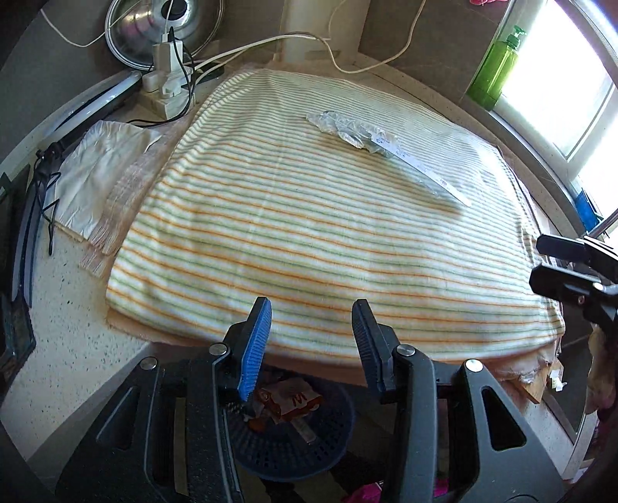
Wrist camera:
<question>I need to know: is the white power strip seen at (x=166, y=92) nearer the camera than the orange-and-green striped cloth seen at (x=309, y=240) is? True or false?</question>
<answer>False.</answer>
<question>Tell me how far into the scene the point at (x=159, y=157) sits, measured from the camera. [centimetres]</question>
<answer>It's about 21.8 cm away.</answer>
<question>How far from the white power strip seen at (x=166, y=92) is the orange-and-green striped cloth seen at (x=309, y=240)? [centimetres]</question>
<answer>My estimate is 31.5 cm.</answer>
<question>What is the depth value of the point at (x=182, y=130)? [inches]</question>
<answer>That's 9.8 in.</answer>
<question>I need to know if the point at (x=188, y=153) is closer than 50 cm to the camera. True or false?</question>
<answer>True.</answer>
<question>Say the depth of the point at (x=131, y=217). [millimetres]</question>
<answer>The point at (x=131, y=217) sits about 177 mm away.</answer>
